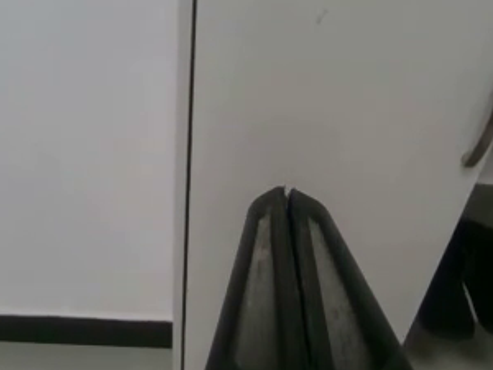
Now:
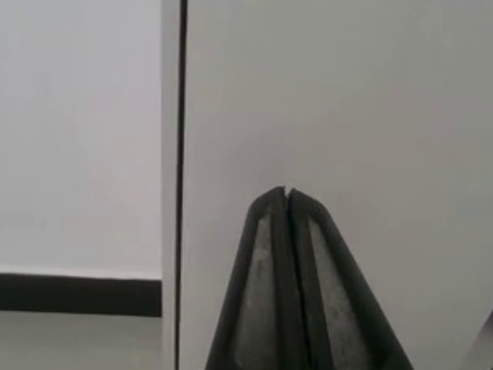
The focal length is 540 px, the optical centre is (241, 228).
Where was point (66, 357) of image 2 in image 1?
out of view
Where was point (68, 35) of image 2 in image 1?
[104, 157]
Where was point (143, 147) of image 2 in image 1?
[157, 228]
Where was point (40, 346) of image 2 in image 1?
out of view
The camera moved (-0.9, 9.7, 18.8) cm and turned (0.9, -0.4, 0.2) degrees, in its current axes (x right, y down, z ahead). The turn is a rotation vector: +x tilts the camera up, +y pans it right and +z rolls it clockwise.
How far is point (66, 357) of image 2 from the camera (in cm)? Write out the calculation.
Same point in image 1: out of view, so can't triangulate
Depth by eye ≈ 65.1 cm
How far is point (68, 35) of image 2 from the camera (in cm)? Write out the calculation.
Same point in image 1: (104, 157)
Lens distortion: small
Without the rotation = (104, 157) rotated by (-0.9, 0.4, -0.2) degrees = (108, 166)
Parallax in y = 166 - 35 = 131 px
Pixels from centre = 166 - 228 = -62 px
Depth = (focal length × move down - pixels from centre × move ahead) / parallax = (540 × 9.7 - (-62) × 18.8) / 131 = (5238 - (-1165.6)) / 131 = 6403.6 / 131 = 48.9 cm
